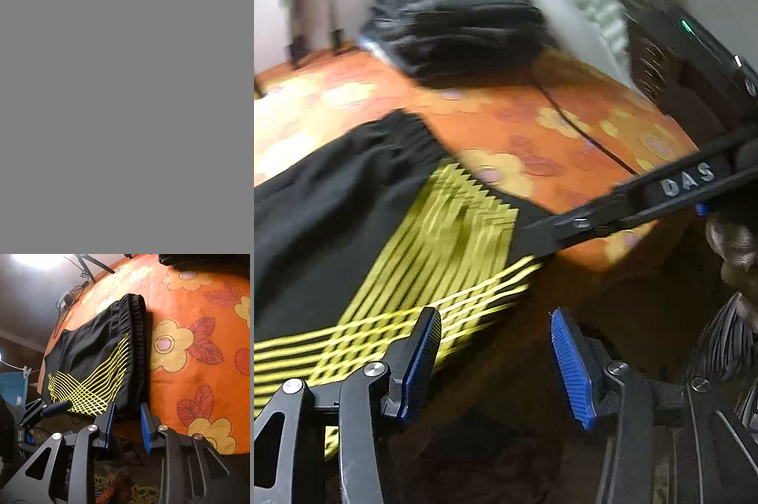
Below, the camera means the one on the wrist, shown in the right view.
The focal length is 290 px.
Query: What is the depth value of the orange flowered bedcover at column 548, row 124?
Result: Around 29.9 cm.
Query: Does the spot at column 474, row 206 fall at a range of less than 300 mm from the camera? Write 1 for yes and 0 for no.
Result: 1
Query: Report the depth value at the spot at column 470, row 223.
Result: Around 18.3 cm.
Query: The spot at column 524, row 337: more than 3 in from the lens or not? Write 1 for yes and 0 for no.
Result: 1
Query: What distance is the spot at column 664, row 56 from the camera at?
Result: Around 10.4 cm.
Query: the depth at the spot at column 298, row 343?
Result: Around 12.7 cm.
